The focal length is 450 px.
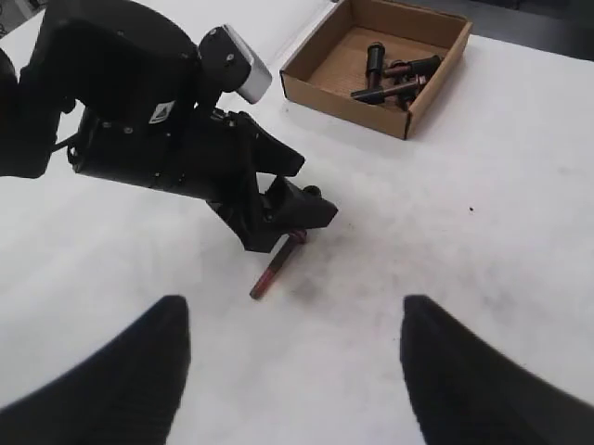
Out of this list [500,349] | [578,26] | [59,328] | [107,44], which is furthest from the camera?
[578,26]

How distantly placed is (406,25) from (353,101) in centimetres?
14.9

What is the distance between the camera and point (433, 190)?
16.62 inches

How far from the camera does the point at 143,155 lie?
10.90 inches

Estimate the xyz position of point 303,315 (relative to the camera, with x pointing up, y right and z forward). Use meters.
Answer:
(-0.092, 0.006, 0.369)

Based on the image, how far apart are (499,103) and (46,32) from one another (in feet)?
1.369

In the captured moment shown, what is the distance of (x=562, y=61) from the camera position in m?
0.496

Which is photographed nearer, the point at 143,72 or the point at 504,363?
the point at 504,363

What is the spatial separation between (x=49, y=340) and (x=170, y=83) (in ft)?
0.867

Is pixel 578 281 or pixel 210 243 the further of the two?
pixel 210 243

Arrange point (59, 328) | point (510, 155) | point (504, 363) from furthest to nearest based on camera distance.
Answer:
point (510, 155) → point (59, 328) → point (504, 363)

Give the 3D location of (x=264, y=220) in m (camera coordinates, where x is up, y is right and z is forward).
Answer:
(-0.012, -0.022, 0.317)

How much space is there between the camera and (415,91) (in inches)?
18.51

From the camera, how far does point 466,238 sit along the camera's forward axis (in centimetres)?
39.0

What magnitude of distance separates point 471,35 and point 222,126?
1.224ft

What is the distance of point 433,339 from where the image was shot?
97mm

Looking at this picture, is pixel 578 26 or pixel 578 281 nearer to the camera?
pixel 578 281

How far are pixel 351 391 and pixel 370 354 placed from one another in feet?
0.100

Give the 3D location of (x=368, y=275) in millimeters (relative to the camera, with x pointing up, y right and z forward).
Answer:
(-61, 61, 381)

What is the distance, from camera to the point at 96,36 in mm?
218

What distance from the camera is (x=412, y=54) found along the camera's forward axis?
0.531 metres

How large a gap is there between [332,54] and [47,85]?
38.0 centimetres

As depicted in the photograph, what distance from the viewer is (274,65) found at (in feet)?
1.818
